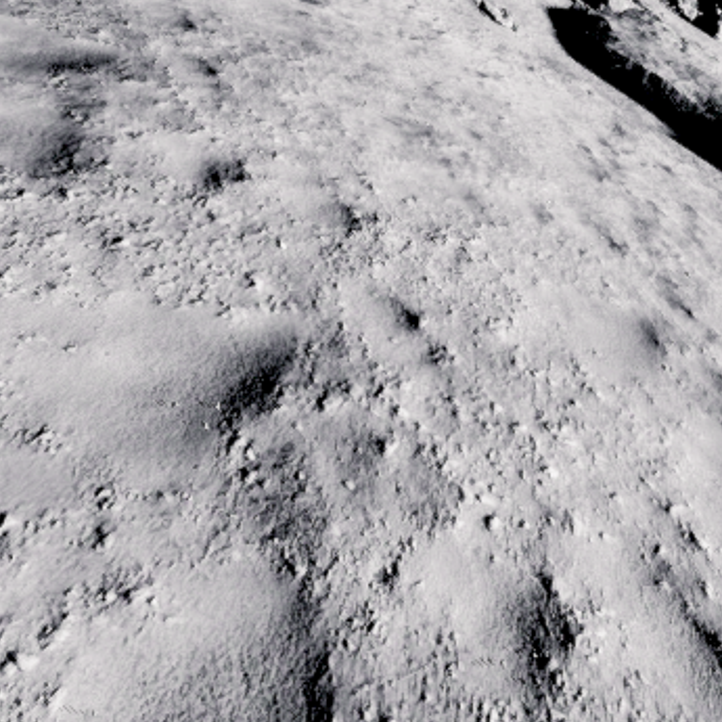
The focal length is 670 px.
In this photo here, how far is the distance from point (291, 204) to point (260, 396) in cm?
229

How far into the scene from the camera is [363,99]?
860cm

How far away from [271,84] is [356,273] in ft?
12.1

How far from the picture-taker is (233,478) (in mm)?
3313

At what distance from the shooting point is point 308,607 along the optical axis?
294 cm

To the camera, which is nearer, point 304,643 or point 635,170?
point 304,643

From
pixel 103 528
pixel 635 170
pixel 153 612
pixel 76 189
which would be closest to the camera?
pixel 153 612

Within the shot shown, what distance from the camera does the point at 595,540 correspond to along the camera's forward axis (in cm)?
371

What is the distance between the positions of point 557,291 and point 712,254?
536cm

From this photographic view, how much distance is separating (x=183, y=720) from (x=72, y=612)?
0.57 m

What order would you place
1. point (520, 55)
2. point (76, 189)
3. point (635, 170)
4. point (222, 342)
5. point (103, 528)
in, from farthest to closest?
point (520, 55), point (635, 170), point (76, 189), point (222, 342), point (103, 528)

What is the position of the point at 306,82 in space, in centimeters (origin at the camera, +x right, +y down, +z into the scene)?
(-65, -349, 815)

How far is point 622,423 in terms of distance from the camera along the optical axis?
4780mm

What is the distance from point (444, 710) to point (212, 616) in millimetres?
988

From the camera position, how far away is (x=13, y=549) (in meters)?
2.78

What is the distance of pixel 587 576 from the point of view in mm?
3501

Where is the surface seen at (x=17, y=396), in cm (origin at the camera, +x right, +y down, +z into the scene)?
(-154, 14, 329)

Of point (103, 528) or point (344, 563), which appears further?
point (344, 563)

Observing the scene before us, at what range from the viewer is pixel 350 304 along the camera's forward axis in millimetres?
4688

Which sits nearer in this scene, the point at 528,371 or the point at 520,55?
the point at 528,371

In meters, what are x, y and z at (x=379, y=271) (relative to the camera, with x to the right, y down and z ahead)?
(0.17, -0.72, 5.15)

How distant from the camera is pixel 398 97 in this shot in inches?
371

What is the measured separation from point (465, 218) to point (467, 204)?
1.48 ft
